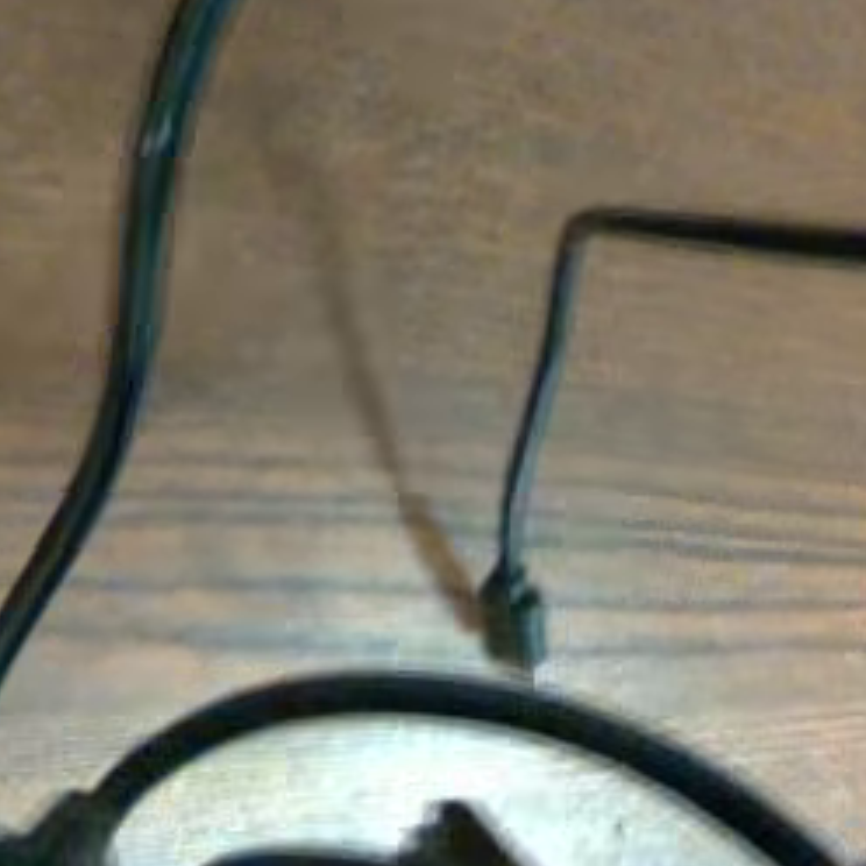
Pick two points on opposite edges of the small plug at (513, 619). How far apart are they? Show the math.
True size ≈ 1.9 cm
Edge pixels: (508, 566), (518, 667)
Apparent size = √((518 - 508)² + (667 - 566)²) = 101 px
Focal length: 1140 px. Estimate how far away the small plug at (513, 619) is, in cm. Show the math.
Distance from the camera = focal length · true size / apparent size = 1140 · 1.9 / 101 = 21.4 cm
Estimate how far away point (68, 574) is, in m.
0.16
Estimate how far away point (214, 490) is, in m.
0.17
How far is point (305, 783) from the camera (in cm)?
18.4
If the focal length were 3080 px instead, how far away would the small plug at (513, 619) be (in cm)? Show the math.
Distance from the camera = focal length · true size / apparent size = 3080 · 1.9 / 101 = 57.9 cm
